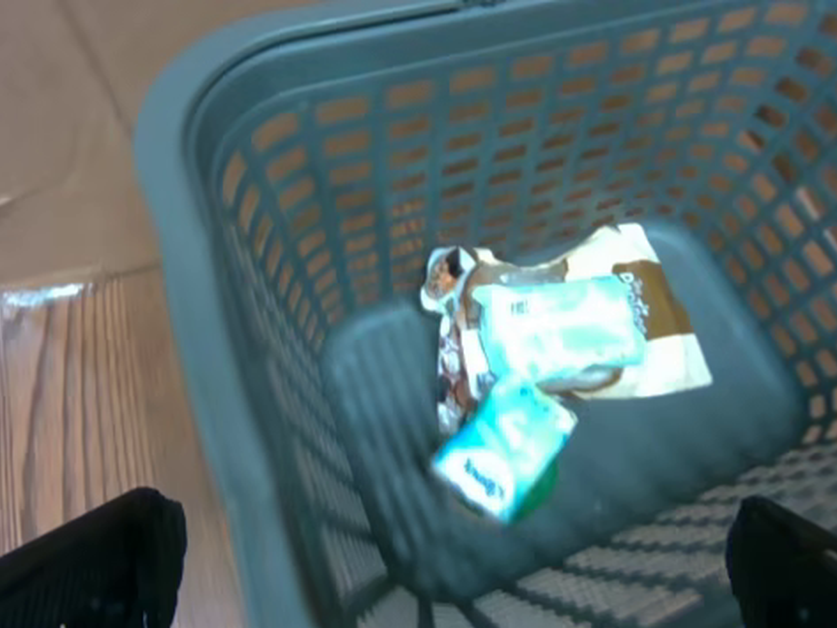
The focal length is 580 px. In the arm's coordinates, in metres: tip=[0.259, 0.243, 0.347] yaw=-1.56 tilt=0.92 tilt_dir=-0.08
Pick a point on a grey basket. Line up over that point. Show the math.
Grey basket: at (368, 131)
Going straight down, the gripper lands at: (391, 583)
Gap right in the image ≈ -0.029 m
Gap up in the image ≈ 0.217 m
Image right, in the arm's axes = (cos(yaw), sin(yaw)) = (cos(-1.56), sin(-1.56)) = (0.011, -1.000)
Image up, in the arm's axes = (-sin(yaw), cos(yaw)) = (1.000, 0.011)
Move = gap right · image right + gap up · image up = -0.029 · (0.011, -1.000) + 0.217 · (1.000, 0.011) = (0.217, 0.031) m
Goal = tip + move = (0.259, 0.243) + (0.217, 0.031) = (0.476, 0.274) m
Length of the move = √(0.217² + 0.031²) = 0.219 m
Lined up to begin with (within 0.02 m)? 0.219 ≥ 0.02, so no
